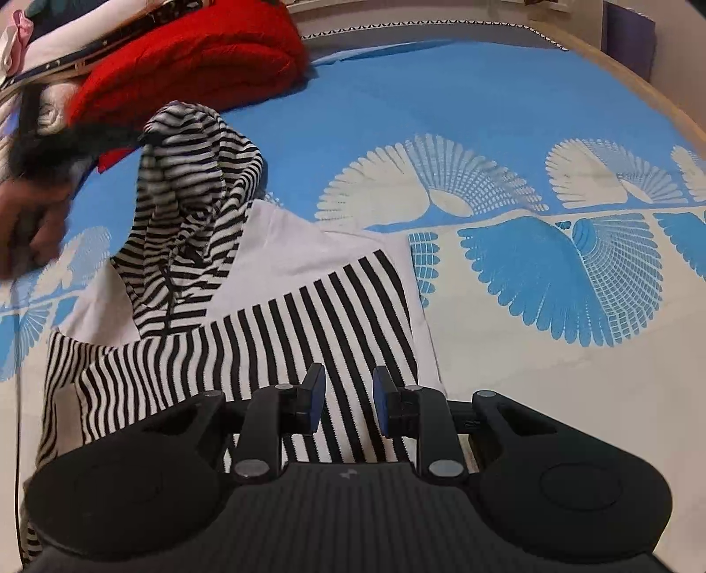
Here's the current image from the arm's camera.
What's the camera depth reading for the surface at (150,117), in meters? 0.555 meters
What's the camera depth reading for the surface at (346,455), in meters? 0.217 meters
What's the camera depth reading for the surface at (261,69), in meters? 0.525 meters
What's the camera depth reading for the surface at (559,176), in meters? 0.338 meters
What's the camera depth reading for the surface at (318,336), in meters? 0.278 meters
